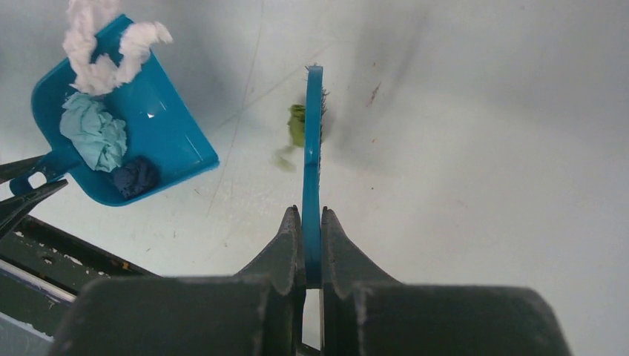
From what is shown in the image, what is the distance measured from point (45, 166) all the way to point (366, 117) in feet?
0.915

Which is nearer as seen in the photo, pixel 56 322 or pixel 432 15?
pixel 432 15

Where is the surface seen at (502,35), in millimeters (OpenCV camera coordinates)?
(148, -114, 253)

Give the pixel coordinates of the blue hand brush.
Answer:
(314, 149)

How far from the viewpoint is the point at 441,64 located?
265 millimetres

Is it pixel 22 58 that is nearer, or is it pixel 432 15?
pixel 432 15

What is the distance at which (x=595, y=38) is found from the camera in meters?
0.243

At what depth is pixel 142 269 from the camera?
14.37 inches

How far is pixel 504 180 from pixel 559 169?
0.145 ft

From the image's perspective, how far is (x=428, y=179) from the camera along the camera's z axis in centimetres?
28.7

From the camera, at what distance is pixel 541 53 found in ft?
0.824

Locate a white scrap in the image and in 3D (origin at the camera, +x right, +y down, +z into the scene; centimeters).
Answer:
[95,77], at (-16.3, -7.4, 23.2)

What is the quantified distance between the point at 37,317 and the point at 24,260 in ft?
0.247

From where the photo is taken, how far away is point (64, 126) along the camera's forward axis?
0.802ft

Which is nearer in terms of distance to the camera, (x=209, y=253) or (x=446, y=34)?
(x=446, y=34)

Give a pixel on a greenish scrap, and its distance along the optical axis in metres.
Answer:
(296,124), 0.295 metres

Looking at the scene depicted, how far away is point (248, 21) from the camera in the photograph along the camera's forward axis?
28.2 centimetres

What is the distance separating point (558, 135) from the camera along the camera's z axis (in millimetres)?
262

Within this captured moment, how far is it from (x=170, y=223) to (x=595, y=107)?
40.3cm

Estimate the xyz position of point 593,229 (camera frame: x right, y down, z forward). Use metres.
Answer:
(0.238, 0.044, 0.272)
